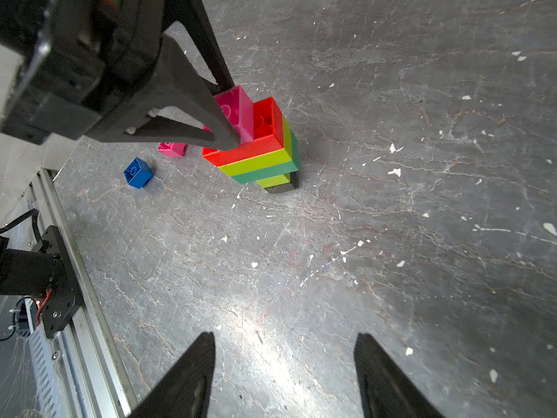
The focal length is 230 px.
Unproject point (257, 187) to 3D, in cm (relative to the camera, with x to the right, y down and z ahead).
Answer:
(-2.5, -2.4, 28.9)

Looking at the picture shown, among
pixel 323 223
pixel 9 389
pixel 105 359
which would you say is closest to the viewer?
pixel 323 223

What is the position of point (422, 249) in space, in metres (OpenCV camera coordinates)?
(0.122, 0.032, 0.193)

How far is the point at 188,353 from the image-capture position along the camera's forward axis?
81 millimetres

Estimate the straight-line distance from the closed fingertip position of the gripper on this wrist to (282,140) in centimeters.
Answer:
13.4

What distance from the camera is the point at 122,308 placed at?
32.8cm

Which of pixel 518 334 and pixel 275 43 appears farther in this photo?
pixel 275 43

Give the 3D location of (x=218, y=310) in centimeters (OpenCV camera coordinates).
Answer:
(-6.5, 10.4, 26.1)

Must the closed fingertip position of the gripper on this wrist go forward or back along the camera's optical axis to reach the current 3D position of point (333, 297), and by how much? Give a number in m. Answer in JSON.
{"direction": "forward", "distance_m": 0.118}

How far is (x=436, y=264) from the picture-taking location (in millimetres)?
186

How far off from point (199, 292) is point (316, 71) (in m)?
0.295

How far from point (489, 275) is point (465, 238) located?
2.9 cm

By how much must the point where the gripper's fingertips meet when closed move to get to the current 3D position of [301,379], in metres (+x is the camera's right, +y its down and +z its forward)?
(0.016, 0.089, 0.110)

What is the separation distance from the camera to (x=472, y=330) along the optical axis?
16.5 centimetres

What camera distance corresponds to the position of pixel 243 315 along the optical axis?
0.247m

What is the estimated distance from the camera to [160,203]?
35.9cm

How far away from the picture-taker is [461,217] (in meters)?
0.188

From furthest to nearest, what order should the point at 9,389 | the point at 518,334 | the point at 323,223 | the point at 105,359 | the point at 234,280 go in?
the point at 9,389
the point at 105,359
the point at 234,280
the point at 323,223
the point at 518,334

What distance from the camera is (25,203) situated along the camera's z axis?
0.558 meters

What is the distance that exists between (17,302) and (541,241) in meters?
0.698

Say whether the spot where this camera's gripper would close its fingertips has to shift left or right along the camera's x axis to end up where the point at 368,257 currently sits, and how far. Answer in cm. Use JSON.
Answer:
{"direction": "right", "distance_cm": 7.7}

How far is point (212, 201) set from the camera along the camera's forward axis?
0.314 m

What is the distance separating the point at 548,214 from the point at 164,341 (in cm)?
38.0

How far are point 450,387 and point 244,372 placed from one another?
0.565ft

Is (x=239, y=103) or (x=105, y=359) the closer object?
(x=239, y=103)

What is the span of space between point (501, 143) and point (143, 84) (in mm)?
260
